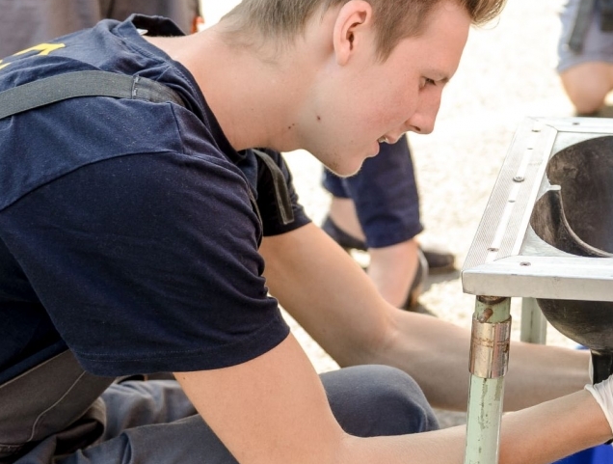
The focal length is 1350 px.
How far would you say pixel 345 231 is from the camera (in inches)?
114

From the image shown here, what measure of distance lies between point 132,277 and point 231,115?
0.25 m

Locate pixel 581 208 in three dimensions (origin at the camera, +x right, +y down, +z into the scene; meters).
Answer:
(0.33, -0.03, 1.60)

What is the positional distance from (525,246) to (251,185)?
0.36 metres

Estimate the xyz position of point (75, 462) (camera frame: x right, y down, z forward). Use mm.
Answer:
(-253, 254, 1544)

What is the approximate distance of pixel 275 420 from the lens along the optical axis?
134 cm

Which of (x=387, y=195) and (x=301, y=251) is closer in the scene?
(x=301, y=251)

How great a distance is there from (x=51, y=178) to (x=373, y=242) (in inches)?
54.0

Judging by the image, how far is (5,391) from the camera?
145 cm

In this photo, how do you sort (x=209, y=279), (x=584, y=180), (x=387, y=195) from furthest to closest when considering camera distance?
(x=387, y=195) > (x=584, y=180) > (x=209, y=279)

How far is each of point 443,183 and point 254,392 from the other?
197 cm

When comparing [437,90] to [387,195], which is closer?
[437,90]

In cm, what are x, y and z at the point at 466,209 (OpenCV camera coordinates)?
(37, -5, 311)

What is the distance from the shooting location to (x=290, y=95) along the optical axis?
1426mm

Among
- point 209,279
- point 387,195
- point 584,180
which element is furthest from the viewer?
point 387,195

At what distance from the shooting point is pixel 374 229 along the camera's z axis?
8.44 feet

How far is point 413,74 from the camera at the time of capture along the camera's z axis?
1.39 meters

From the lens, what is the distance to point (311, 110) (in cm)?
142

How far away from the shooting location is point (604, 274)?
1.21 meters

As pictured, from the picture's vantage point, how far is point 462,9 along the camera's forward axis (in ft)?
4.63

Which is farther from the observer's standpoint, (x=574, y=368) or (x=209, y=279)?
(x=574, y=368)

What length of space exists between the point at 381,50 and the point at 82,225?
346 mm

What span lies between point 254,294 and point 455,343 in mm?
549
